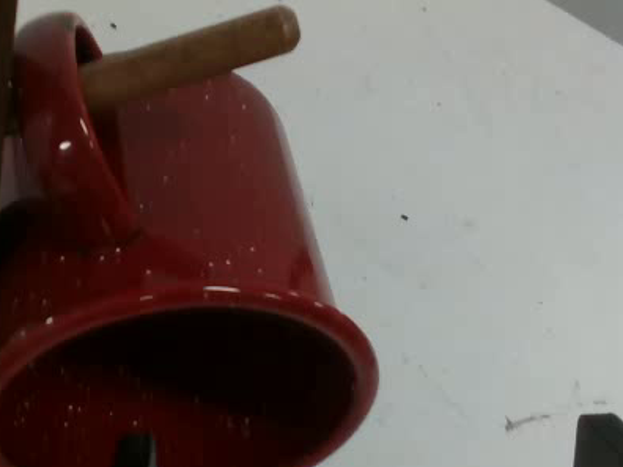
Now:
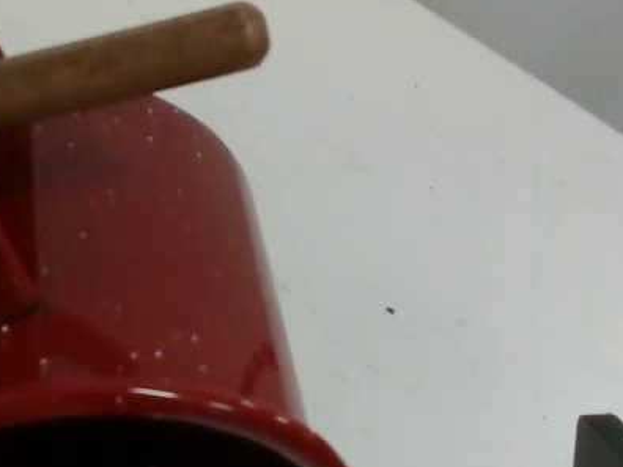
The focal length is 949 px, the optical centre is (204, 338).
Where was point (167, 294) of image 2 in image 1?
[230, 219]
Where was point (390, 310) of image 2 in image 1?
[404, 217]
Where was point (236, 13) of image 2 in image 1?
[276, 16]
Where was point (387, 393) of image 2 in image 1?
[403, 290]
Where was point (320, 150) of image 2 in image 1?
[337, 76]
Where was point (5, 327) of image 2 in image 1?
[118, 249]
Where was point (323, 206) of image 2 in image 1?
[342, 128]
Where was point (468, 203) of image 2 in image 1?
[471, 117]
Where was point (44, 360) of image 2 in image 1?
[148, 271]
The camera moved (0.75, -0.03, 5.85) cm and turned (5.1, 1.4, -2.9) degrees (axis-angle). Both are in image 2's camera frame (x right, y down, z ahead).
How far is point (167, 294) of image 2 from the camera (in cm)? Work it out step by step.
Match in image 1: (230, 219)
Lens distortion: small
Without the rotation = (230, 219) rotated by (-5.1, -1.4, 2.9) degrees = (211, 305)
Disparity in x = 211 − 167 = 44 px
Pixels from centre = 211 − 204 = 7 px
Depth = (focal length × move right − pixels from centre × move ahead) ÷ disparity = (949 × 0.75 − 7 × 5.85) ÷ 44 = (711.75 − 40.95) ÷ 44 = 670.8 ÷ 44 = 15.2 cm
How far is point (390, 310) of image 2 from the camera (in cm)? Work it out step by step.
Match in image 1: (404, 217)
Lens distortion: small
Without the rotation = (404, 217) rotated by (-5.1, -1.4, 2.9) degrees = (382, 312)
Disparity in x = 382 − 390 = -8 px, too small to triangulate
Estimated depth ≈ 35.5 cm
